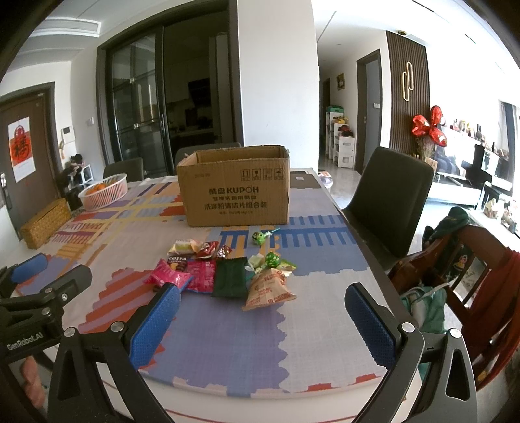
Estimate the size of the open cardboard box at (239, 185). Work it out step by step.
Actual size: about 22.9 cm
Edges: (179, 188), (290, 184)
Size in the image = sqrt((290 - 179)^2 + (188 - 184)^2) = 111 px
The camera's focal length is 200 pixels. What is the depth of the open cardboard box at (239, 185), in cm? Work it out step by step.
Distance from the camera = focal length * actual size / size in the image = 200 * 22.9 / 111 = 41.3 cm
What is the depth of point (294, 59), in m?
1.113
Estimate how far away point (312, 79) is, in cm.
119.5
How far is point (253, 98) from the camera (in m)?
1.301
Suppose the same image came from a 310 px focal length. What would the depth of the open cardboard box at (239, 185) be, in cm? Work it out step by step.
Distance from the camera = focal length * actual size / size in the image = 310 * 22.9 / 111 = 64.0 cm
